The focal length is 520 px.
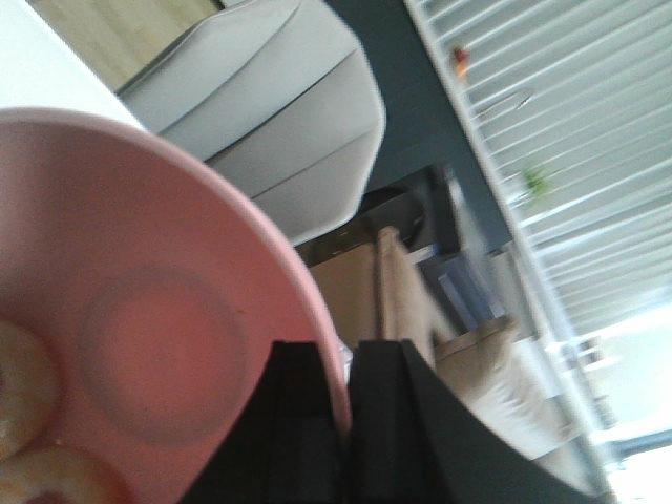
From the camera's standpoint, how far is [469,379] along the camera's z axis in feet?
4.805

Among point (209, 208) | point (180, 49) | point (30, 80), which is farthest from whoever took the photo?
point (180, 49)

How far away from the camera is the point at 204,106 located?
100.5 centimetres

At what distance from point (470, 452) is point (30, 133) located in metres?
0.114

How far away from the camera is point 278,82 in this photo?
3.356 ft

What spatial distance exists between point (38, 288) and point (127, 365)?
0.036 m

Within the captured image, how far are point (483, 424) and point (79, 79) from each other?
0.556 meters

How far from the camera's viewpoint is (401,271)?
5.159ft

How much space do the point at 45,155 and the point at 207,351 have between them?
71mm

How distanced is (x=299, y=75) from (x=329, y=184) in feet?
0.739

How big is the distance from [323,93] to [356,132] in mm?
104

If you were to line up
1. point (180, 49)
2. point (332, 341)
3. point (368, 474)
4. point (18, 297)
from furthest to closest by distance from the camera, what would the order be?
point (180, 49)
point (18, 297)
point (332, 341)
point (368, 474)

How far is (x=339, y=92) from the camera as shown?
1067mm

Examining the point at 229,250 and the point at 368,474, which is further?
the point at 229,250

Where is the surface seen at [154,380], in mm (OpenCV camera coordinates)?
(-56, 44, 163)

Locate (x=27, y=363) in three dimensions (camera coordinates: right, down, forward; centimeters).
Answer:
(-9.4, 3.8, 16.1)

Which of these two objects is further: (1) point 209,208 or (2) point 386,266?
(2) point 386,266

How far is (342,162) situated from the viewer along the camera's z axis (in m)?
1.084

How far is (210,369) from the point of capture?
6.31 inches

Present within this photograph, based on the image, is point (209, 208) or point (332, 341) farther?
point (209, 208)

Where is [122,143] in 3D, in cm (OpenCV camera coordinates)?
(-4.8, -2.2, 11.9)

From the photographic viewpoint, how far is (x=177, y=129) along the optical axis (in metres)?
1.026

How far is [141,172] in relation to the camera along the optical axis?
12.9 cm
